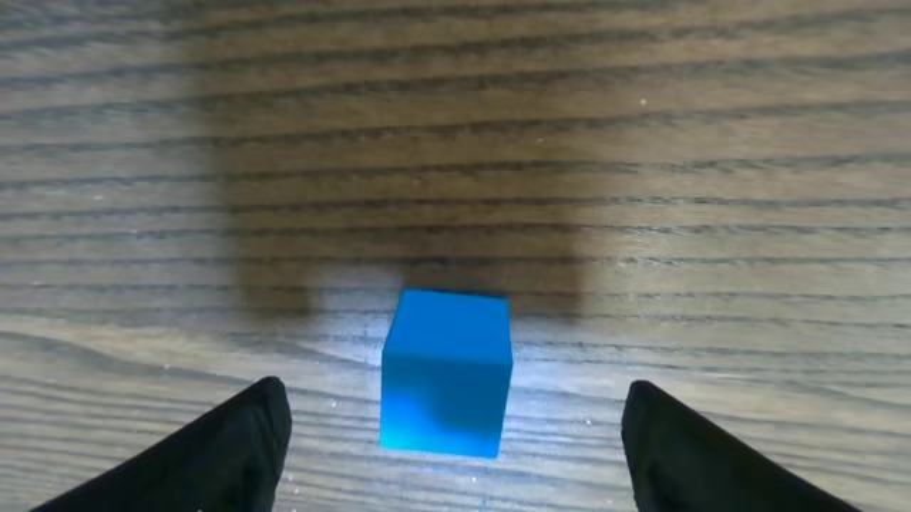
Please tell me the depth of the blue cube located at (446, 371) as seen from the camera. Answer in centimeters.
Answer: The camera sees the blue cube located at (446, 371) at a depth of 9 cm.
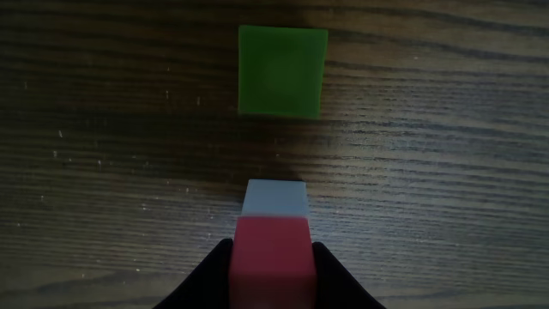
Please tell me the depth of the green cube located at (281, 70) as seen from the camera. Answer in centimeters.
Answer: The camera sees the green cube located at (281, 70) at a depth of 8 cm.
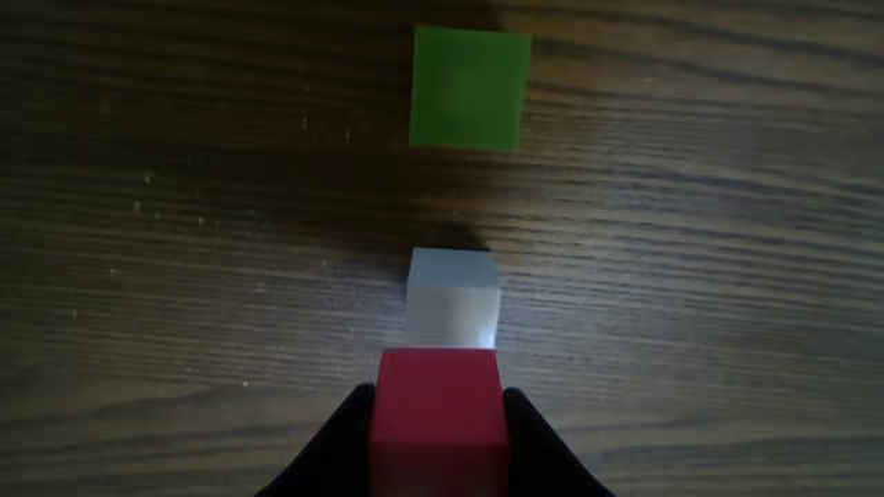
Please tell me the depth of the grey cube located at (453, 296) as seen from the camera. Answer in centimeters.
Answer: The camera sees the grey cube located at (453, 296) at a depth of 12 cm.
